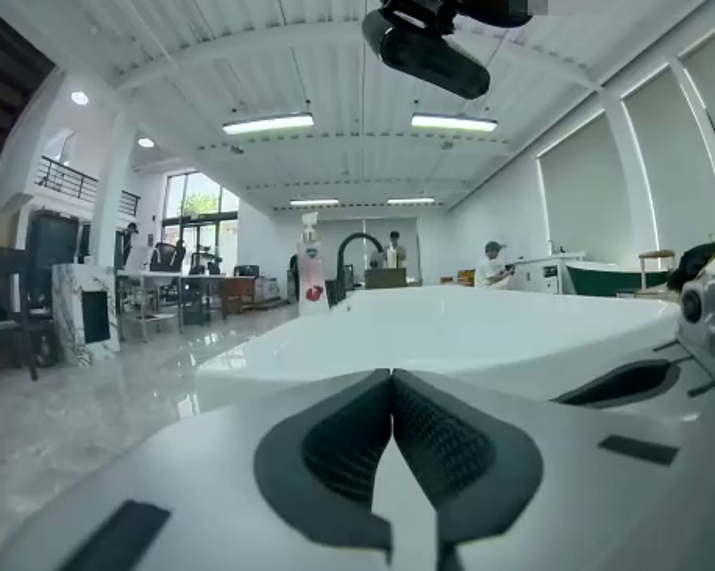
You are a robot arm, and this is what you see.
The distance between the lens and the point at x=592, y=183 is 2.07 m.
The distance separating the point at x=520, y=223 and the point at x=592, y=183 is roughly 1.65 m.
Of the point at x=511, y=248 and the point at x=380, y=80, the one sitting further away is the point at x=511, y=248.
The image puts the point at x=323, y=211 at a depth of 5.53 m.
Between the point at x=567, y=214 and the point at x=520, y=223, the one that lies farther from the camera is the point at x=520, y=223.
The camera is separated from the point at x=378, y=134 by 3.32 m.
